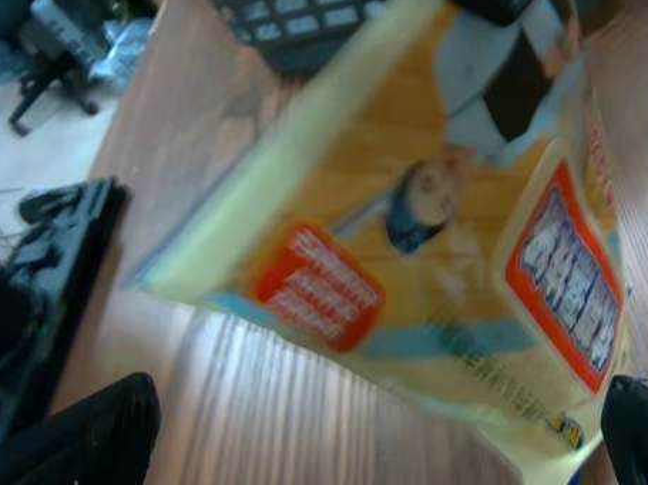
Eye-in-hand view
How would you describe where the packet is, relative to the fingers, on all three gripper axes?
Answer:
Right 4 millimetres, up 28 millimetres, forward 20 millimetres.
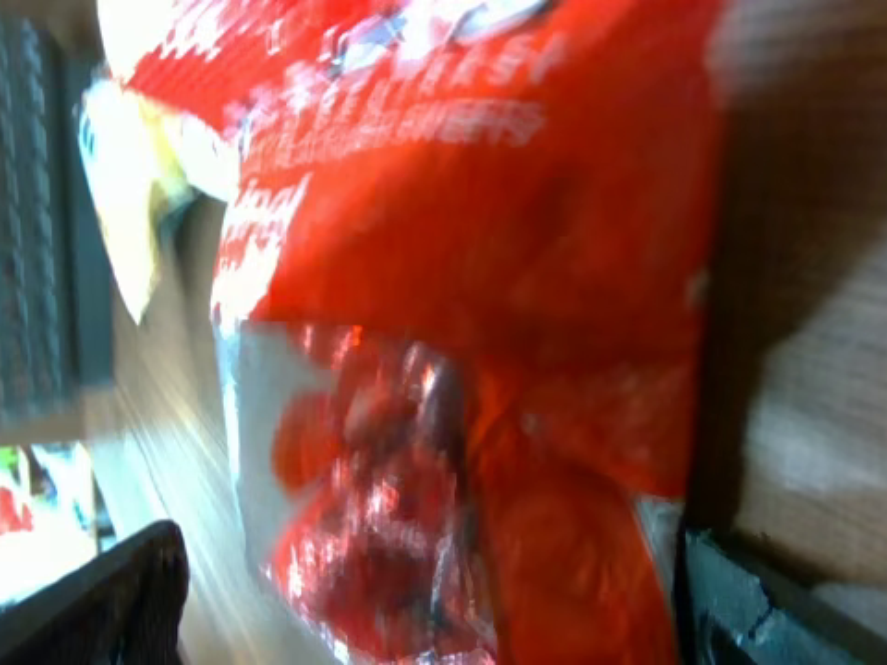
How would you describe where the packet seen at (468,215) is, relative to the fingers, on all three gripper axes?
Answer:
Right 5 millimetres, up 53 millimetres, forward 3 millimetres.
